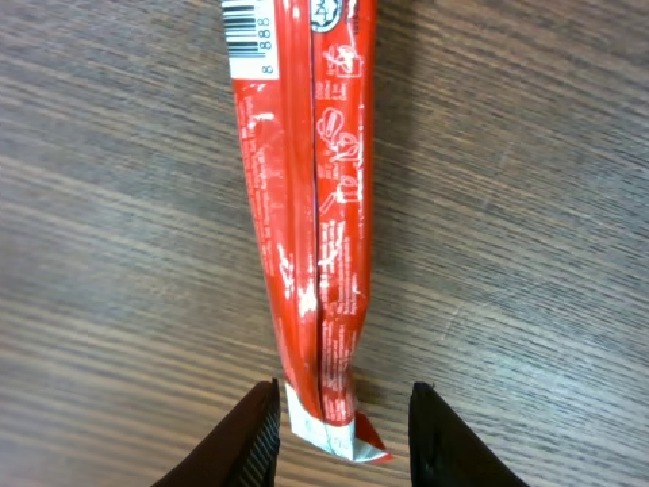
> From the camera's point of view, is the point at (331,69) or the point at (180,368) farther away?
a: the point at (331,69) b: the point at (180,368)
b
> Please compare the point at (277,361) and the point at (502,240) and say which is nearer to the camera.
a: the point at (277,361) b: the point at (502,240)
b
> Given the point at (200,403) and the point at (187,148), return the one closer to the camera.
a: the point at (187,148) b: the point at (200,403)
a
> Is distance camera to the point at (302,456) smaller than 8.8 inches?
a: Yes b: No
a
